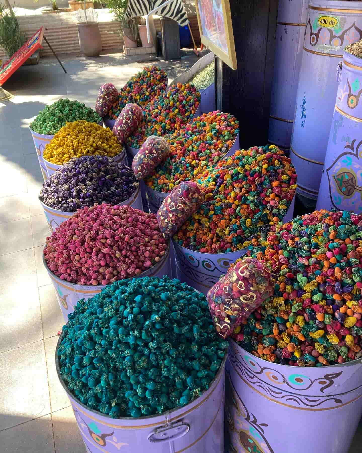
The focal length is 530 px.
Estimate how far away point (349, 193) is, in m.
1.715
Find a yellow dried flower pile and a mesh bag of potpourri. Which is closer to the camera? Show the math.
Yellow dried flower pile: pixel (81, 142), depth ~ 230.6 cm
Mesh bag of potpourri: pixel (239, 295), depth ~ 135.6 cm
Compare the depths: 135.6 < 230.6
Closer to the camera: mesh bag of potpourri
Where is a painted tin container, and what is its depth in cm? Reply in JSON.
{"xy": [88, 292], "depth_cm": 164.2}
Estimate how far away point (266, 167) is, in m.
1.760
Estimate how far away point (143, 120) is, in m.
2.569
